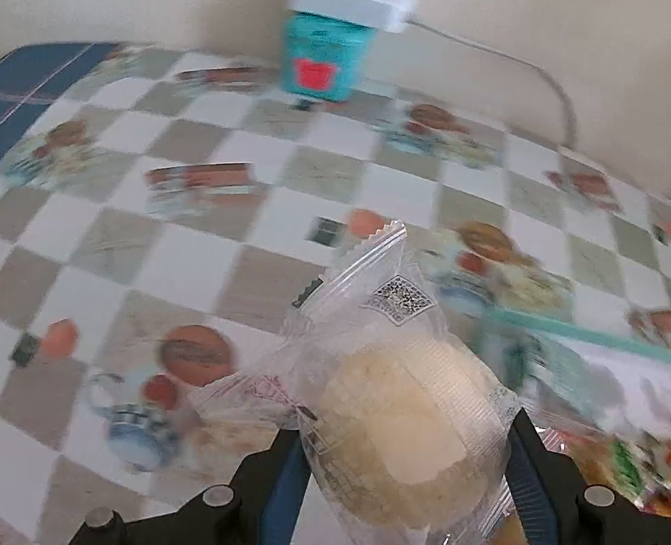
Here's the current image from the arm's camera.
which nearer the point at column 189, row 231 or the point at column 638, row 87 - the point at column 189, row 231
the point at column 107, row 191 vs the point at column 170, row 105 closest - the point at column 107, row 191
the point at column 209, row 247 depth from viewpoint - 296 millimetres
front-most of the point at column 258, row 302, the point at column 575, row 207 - the point at column 258, row 302
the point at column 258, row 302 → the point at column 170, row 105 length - 258 millimetres
